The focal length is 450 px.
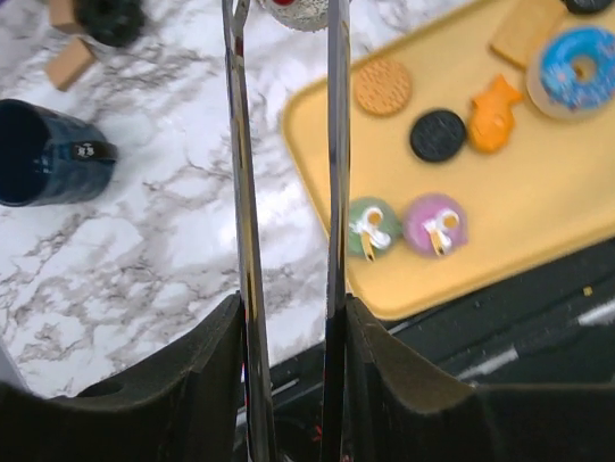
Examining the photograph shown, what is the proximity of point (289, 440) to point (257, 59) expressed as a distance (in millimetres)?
346

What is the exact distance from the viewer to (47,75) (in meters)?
0.463

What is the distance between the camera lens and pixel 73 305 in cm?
47.5

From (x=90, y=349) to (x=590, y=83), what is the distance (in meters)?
0.526

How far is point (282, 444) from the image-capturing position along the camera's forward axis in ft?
1.223

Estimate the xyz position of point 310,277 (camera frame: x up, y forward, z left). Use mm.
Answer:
(-44, 421, -3)

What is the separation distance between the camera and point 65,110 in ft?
1.515

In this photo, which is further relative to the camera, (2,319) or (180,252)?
(2,319)

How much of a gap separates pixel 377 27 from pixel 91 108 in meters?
0.291

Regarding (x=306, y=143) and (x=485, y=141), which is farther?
(x=306, y=143)

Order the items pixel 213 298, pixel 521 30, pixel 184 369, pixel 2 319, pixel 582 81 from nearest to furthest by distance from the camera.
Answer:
pixel 184 369 → pixel 582 81 → pixel 521 30 → pixel 213 298 → pixel 2 319

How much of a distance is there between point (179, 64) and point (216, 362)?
39.9 centimetres

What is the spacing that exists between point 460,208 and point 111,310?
361mm

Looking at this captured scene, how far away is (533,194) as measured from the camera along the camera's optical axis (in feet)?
1.232

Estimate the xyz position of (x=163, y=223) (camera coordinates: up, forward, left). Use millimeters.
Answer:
(7, 448, 144)

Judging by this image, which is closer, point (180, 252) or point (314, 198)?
point (314, 198)

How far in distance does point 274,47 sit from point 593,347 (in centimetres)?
38.9

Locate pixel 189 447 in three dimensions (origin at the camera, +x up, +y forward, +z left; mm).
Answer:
(-38, 76, 21)

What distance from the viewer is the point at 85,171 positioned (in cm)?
40.1

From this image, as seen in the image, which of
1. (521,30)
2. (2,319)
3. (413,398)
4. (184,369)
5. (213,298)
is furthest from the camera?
(2,319)

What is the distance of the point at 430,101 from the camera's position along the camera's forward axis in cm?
38.7

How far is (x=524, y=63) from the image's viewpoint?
1.191 ft

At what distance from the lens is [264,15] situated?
41.5 cm
